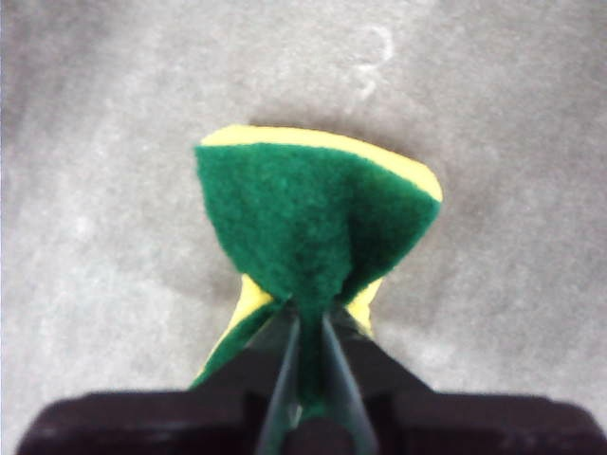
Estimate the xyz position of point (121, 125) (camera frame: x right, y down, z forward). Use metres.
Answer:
(-0.064, -0.034, 0.145)

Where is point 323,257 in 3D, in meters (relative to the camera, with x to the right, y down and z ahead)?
(0.004, 0.009, 0.125)

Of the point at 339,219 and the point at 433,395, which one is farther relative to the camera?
the point at 339,219

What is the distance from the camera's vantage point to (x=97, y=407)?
56mm

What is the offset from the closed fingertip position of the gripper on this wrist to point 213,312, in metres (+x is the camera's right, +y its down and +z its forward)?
(-0.033, 0.004, 0.013)

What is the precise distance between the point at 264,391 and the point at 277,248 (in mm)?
54

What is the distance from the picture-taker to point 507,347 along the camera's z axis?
5.36 inches

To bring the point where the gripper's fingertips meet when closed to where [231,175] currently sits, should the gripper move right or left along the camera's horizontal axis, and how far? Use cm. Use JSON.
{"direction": "left", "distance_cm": 2.4}

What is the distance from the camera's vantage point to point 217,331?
0.147 meters

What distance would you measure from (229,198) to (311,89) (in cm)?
4.3

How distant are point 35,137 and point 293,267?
103 millimetres

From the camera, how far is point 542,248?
0.434 feet

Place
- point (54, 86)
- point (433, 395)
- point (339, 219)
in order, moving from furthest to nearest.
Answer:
point (54, 86), point (339, 219), point (433, 395)

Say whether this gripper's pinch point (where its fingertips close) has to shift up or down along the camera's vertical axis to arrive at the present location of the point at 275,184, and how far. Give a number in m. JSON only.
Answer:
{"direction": "up", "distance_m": 0.038}

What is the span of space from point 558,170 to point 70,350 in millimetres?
174

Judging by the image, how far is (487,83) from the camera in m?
0.130

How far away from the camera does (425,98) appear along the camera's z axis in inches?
5.17

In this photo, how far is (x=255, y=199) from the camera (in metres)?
0.127

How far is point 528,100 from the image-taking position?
12.9cm

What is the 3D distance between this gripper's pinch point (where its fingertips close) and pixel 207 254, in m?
0.040

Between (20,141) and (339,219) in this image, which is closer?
(339,219)

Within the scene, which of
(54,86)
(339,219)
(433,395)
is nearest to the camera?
(433,395)

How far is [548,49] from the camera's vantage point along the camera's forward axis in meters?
0.127

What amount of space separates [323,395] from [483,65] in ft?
0.346

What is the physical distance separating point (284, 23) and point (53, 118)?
0.280 ft

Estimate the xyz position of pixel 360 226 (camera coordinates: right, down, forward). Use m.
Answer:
(0.015, 0.000, 0.127)
